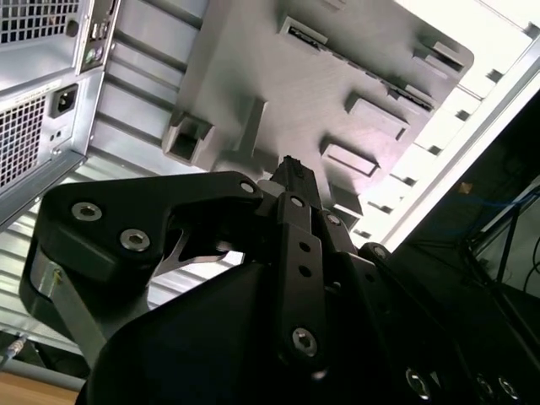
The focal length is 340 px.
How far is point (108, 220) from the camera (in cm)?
7.8
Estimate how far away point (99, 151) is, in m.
0.344
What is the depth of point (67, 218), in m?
0.073
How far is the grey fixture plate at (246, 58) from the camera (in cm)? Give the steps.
Actual size ≈ 21.9 cm
Edge pixels: (191, 54), (426, 121)
Size in pixels = √((426 - 191)² + (121 - 54)²) = 244 px
Distance = focal length · actual size / size in pixels = 340 · 21.9 / 244 = 30.5 cm
